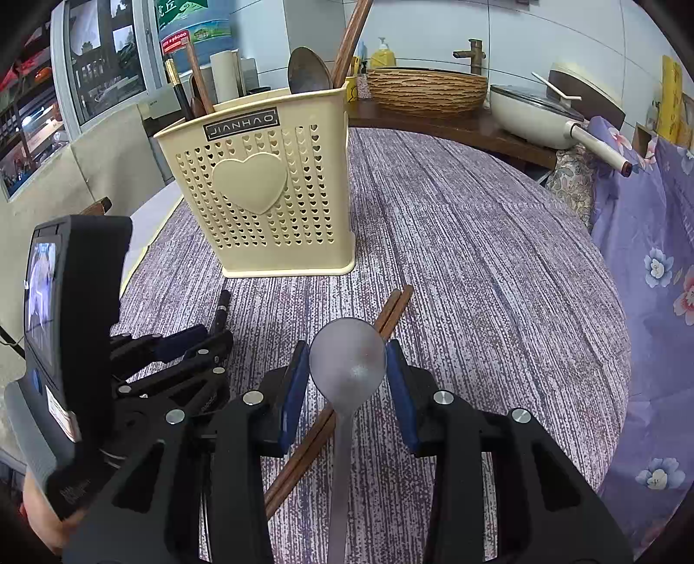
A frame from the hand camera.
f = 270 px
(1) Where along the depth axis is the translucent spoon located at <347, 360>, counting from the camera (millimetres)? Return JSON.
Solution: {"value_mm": 114}
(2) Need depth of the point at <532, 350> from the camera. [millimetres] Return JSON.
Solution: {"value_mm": 163}
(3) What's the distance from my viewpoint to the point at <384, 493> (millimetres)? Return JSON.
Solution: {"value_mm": 114}
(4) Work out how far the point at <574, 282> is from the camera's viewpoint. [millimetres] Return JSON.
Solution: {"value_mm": 199}
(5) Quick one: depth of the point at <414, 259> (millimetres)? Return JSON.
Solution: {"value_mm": 238}
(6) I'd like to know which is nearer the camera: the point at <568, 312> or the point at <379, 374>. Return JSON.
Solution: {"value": "point at <379, 374>"}
